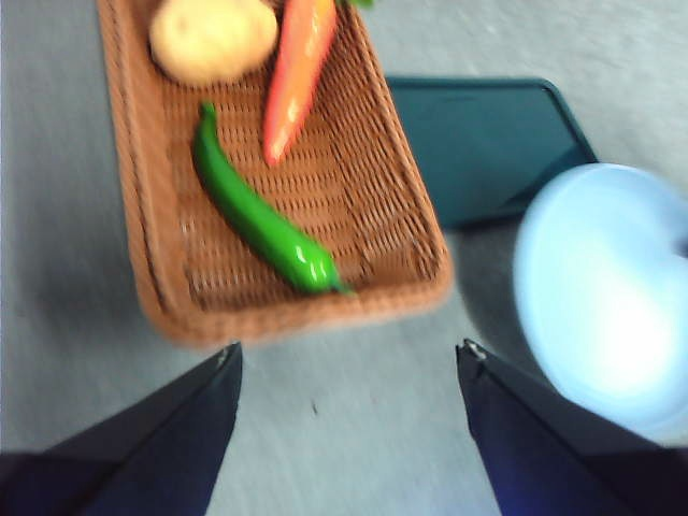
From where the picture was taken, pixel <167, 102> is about 36.2 cm away.
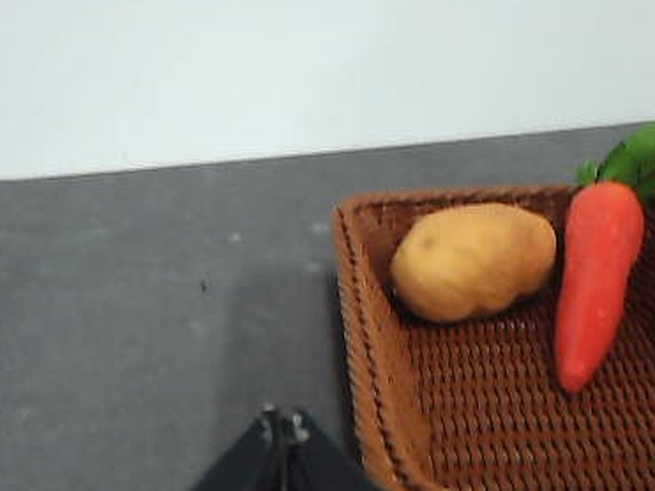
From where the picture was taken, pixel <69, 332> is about 46.3 cm away.
